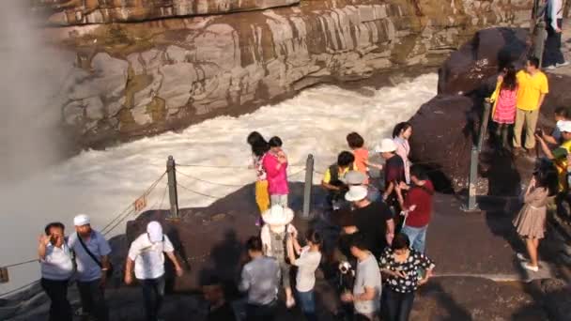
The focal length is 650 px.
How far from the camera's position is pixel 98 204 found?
14484mm

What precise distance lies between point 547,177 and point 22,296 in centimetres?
739

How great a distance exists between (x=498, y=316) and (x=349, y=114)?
13.9m

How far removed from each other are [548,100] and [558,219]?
3.77 m

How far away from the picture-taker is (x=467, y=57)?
1530 centimetres

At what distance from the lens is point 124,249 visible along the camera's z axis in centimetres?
1001

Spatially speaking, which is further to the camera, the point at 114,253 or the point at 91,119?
the point at 91,119

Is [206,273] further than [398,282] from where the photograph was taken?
Yes

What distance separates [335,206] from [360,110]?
526 inches

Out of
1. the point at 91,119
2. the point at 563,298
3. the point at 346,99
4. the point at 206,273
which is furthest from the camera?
the point at 346,99

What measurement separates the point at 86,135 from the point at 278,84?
6480 millimetres

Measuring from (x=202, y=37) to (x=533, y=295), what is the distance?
1356 cm

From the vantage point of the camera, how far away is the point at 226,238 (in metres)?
8.53

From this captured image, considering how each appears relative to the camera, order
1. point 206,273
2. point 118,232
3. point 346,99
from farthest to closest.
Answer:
1. point 346,99
2. point 118,232
3. point 206,273

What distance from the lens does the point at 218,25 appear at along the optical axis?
19234 mm

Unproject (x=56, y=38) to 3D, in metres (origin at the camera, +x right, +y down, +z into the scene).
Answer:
(-6.06, -3.22, 17.28)

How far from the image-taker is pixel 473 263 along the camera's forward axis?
8.19 m

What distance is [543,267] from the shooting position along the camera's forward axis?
773 cm

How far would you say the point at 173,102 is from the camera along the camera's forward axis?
18359 millimetres

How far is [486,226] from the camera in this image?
8516 mm

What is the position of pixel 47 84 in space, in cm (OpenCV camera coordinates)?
(-598, -190, 1639)

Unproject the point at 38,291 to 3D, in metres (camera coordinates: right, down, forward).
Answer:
(-3.60, 1.91, 9.49)

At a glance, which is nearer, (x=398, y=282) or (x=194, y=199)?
(x=398, y=282)
